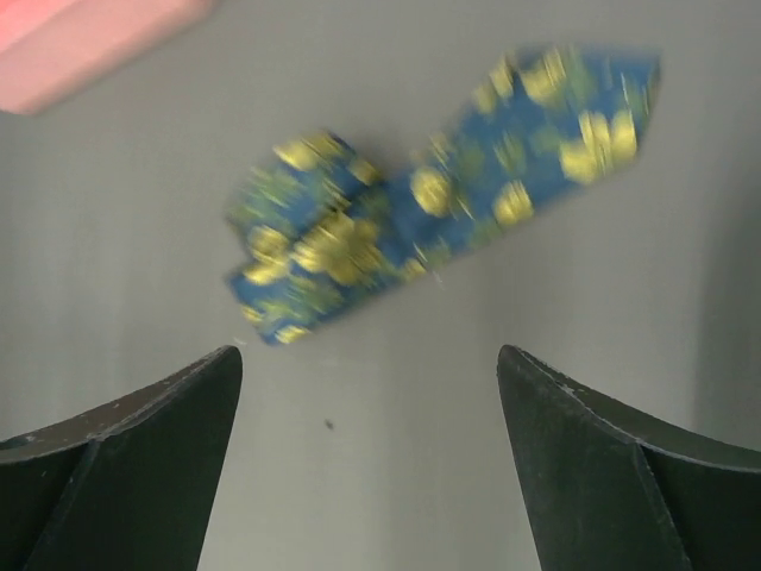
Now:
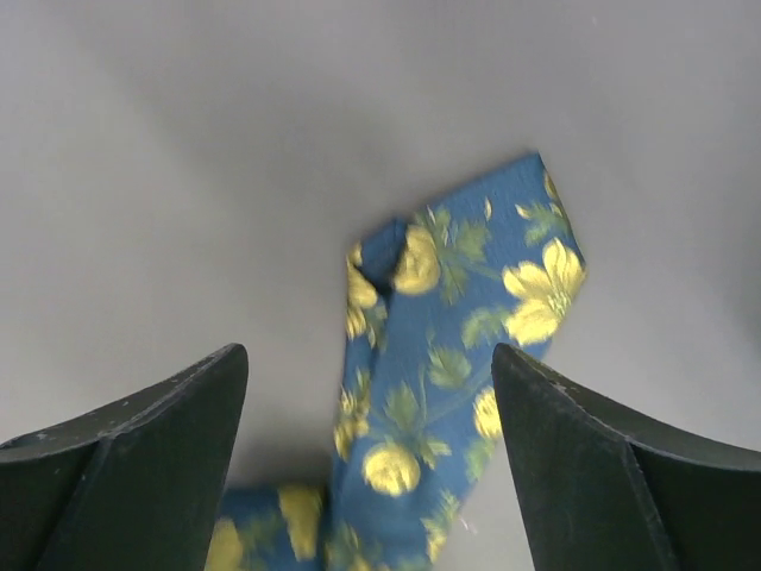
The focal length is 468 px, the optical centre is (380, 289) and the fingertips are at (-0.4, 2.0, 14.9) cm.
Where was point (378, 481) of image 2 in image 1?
[417, 191]
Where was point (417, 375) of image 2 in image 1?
[490, 144]
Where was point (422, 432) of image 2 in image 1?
[465, 188]
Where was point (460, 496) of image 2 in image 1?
[454, 251]
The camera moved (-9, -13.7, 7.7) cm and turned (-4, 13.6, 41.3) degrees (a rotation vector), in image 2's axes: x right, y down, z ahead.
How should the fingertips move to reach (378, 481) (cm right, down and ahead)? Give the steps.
In image 1: (417, 191)
Lens distortion: small
With the camera's turn undone = (417, 191) rotated by (4, -13.6, -41.3) degrees = (225, 195)
Parallax in y = 195 − 481 = -286 px
Pixels from centre = 195 − 289 = -94 px
Depth = (focal length × move down − pixels from centre × move ahead) / parallax = (468 × (-13.7) − (-94) × 7.7) / (-286) = (-6411.6 − (-723.8)) / (-286) = -5687.8 / (-286) = 19.9 cm
Right of the camera = (x − centre x) × depth / focal length = (378 − 380) × 19.9 / 468 = -0.1 cm
Down from the camera = (y − centre y) × depth / focal length = (481 − 289) × 19.9 / 468 = 8.2 cm
Offset = (right, down, depth) − fingertips = (-0.1, 8.2, 19.9) − (-0.4, 2.0, 14.9) = (0.3, 6.2, 5.0) cm
Is that point where the fingertips would close? no
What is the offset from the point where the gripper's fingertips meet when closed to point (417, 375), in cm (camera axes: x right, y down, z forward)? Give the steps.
In image 1: (490, 144)
Lens distortion: small
With the camera's turn undone = (490, 144) rotated by (4, -13.6, -41.3) degrees = (251, 111)
Parallax in y = 111 − 375 = -264 px
Pixels from centre = 111 − 289 = -178 px
Depth = (focal length × move down − pixels from centre × move ahead) / parallax = (468 × (-13.7) − (-178) × 7.7) / (-264) = (-6411.6 − (-1370.6)) / (-264) = -5041 / (-264) = 19.1 cm
Right of the camera = (x − centre x) × depth / focal length = (417 − 380) × 19.1 / 468 = 1.5 cm
Down from the camera = (y − centre y) × depth / focal length = (375 − 289) × 19.1 / 468 = 3.5 cm
Offset = (right, down, depth) − fingertips = (1.5, 3.5, 19.1) − (-0.4, 2.0, 14.9) = (1.9, 1.5, 4.2) cm
Is that point where the fingertips would close? no
